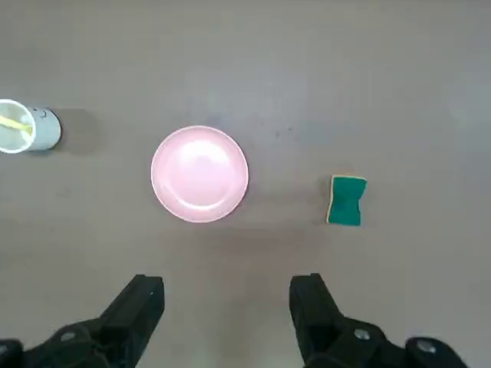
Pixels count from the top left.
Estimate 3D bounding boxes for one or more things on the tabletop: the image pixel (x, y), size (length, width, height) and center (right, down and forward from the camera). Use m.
- pink plate: [199, 173], [0.195, 0.195, 0.019], [-0.095, -0.019, 0.624] m

